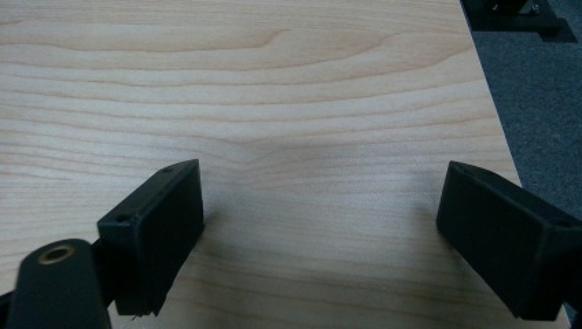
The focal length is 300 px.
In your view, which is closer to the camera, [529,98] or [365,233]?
[365,233]

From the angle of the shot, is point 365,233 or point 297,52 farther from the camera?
point 297,52

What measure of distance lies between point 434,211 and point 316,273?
46mm

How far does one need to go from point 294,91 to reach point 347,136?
0.03 m

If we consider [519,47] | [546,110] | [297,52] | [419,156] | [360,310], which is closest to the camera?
[360,310]

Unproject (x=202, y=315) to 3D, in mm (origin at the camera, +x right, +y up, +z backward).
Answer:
(-26, -45, -88)

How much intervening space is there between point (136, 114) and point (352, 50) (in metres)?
0.10

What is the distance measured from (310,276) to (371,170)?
43 mm

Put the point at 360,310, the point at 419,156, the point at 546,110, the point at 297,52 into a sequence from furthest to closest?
the point at 546,110 → the point at 297,52 → the point at 419,156 → the point at 360,310

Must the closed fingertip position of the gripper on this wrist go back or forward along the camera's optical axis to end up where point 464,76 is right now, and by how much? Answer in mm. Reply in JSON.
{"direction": "forward", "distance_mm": 19}

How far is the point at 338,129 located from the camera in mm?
118

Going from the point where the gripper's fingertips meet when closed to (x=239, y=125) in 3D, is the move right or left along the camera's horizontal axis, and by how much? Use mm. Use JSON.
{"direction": "left", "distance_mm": 29}

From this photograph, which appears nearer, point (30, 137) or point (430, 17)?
point (30, 137)

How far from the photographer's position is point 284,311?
88mm

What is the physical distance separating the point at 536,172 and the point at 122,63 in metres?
1.03

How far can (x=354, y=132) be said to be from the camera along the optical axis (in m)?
0.12

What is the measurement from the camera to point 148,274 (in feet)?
0.20

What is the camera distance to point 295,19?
14.9 cm

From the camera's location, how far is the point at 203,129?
0.12 metres

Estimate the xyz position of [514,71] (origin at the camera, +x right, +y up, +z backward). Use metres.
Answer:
(0.751, 0.311, -0.995)

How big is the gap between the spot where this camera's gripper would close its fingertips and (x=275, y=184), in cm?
1.5

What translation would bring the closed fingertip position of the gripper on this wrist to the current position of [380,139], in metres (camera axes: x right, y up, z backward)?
(0.026, 0.016, -0.004)

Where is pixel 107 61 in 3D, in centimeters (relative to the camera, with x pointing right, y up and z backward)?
(-8.5, 4.8, -13.7)

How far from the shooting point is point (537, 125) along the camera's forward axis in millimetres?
895

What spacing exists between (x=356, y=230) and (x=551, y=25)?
4.712 feet

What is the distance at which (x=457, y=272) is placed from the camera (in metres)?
0.09

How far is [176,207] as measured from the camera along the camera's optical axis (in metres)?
0.07
